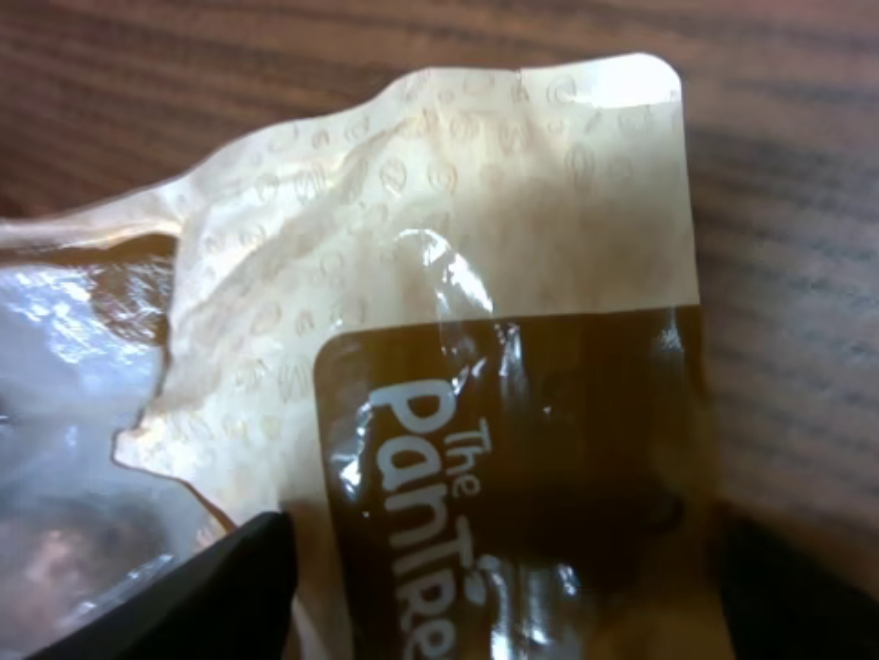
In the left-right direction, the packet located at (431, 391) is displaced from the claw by 0.013 meters left.
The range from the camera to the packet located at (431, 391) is 0.096 meters.
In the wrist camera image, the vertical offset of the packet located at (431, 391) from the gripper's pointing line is 0.022 meters up.
